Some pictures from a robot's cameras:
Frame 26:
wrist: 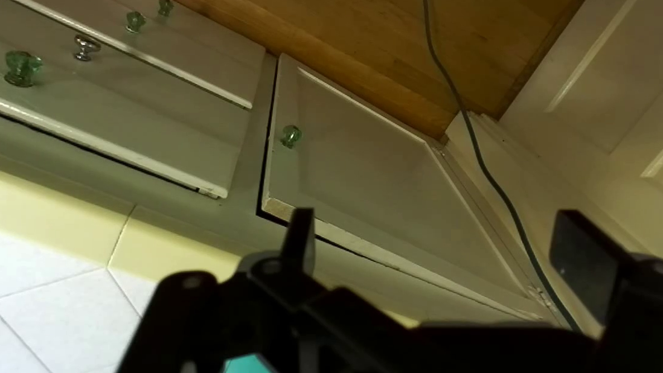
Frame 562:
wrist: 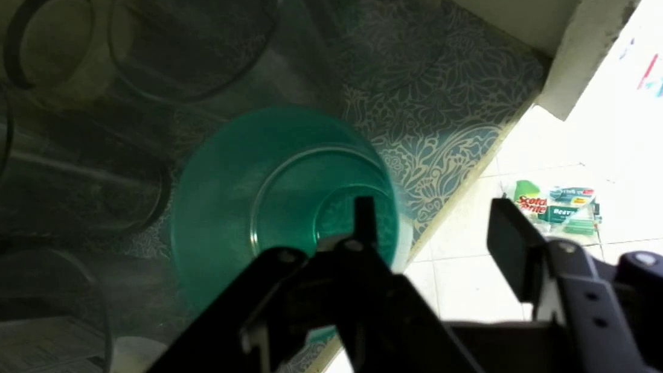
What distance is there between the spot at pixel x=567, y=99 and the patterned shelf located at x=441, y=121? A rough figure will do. 7cm
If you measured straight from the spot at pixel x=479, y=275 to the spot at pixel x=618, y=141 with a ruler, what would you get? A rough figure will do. 26cm
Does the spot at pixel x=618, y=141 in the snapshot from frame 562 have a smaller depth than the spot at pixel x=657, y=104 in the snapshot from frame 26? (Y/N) Y
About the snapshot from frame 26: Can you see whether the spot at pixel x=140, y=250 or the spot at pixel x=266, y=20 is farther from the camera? The spot at pixel x=266, y=20
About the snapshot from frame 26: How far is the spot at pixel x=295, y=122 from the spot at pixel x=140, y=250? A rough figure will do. 44cm
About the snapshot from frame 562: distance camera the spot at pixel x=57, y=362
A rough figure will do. 27cm
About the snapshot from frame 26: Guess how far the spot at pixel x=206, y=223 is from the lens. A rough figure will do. 43cm
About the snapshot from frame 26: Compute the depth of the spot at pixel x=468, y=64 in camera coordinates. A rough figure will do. 129cm
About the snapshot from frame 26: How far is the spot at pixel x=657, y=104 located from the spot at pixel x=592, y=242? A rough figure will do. 99cm
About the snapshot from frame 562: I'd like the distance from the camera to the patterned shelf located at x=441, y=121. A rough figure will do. 29cm
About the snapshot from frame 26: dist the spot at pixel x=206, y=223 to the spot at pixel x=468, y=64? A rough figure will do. 108cm
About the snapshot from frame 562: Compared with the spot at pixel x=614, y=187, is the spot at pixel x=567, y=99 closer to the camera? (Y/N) Y
